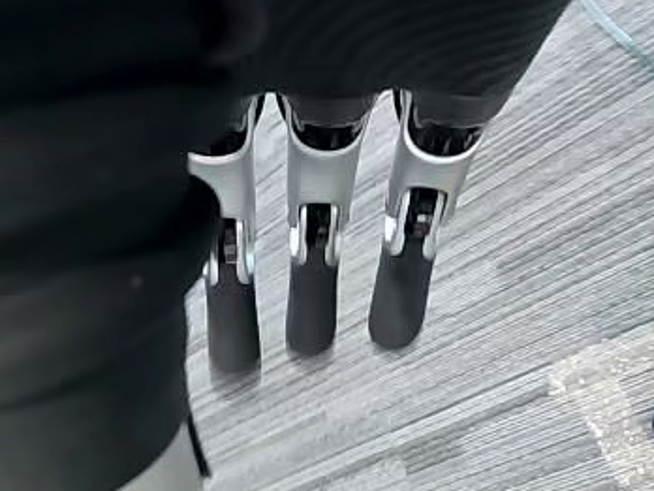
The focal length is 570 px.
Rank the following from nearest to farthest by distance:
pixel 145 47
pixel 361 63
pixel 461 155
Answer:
pixel 145 47 < pixel 361 63 < pixel 461 155

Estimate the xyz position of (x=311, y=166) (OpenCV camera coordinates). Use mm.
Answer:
(-4, -18, 130)

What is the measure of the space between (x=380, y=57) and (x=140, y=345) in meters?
0.047

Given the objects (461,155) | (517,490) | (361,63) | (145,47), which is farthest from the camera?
(517,490)

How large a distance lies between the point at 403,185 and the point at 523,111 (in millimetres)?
559

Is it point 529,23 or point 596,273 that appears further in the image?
point 596,273

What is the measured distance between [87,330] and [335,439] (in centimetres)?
65.4

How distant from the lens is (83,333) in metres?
0.065

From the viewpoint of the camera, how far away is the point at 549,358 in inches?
23.08

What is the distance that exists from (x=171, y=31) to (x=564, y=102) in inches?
25.24

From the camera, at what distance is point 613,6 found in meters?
0.619

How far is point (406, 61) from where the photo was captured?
73 mm

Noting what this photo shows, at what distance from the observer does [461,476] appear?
60.3 cm

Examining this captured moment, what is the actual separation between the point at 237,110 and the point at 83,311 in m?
0.030

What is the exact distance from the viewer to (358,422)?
66.7 centimetres

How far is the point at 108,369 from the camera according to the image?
70 mm

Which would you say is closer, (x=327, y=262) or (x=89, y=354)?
(x=89, y=354)

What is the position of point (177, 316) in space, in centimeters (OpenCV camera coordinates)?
(-2.0, 1.0, 7.5)

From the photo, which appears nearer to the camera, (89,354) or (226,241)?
(89,354)

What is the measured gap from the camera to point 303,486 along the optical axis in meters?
0.686

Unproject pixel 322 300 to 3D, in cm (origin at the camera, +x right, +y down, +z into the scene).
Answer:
(-0.1, 1.6, 16.1)

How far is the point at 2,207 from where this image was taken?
52mm

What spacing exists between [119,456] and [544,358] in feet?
1.889
